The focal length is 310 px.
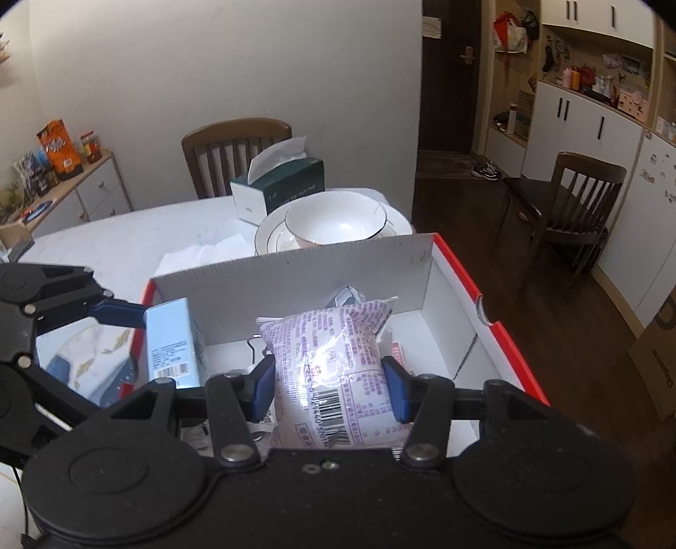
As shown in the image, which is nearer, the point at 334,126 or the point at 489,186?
the point at 334,126

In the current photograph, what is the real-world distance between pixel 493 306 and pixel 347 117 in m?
1.05

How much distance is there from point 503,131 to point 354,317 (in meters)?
2.84

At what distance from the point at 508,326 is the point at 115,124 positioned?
191.9 centimetres

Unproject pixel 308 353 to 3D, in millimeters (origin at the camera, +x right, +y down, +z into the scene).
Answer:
(-10, 28, 130)

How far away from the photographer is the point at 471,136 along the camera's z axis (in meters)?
2.59

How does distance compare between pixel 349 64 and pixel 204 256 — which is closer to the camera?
pixel 204 256

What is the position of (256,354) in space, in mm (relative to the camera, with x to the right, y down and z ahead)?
(-81, 70, 324)

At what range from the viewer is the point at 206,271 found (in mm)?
270

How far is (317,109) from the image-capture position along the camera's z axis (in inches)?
40.99

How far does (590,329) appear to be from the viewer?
1.18 m

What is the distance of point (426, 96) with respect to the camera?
231.1 cm

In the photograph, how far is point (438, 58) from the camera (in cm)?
207.2

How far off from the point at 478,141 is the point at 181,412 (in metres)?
3.20

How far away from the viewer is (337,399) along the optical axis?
11.9cm

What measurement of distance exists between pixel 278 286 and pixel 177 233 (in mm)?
327

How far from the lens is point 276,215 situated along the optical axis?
432mm

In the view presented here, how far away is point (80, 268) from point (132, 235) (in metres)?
0.43

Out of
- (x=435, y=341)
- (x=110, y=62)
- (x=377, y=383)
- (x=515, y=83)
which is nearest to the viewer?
(x=377, y=383)

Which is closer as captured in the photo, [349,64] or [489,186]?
[349,64]

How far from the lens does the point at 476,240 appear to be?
5.619 feet

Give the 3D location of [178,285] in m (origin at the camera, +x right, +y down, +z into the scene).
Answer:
(-0.144, -0.003, 0.271)

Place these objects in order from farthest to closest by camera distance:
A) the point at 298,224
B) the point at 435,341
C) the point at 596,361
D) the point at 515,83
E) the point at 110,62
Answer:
1. the point at 515,83
2. the point at 596,361
3. the point at 110,62
4. the point at 298,224
5. the point at 435,341
